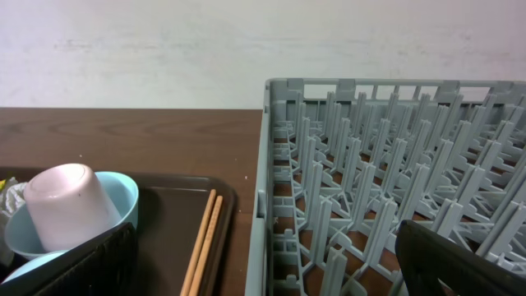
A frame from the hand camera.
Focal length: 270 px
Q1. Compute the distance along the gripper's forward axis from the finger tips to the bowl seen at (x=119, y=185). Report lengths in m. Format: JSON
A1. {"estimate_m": 0.192}

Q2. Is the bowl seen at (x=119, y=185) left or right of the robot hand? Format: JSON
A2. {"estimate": "left"}

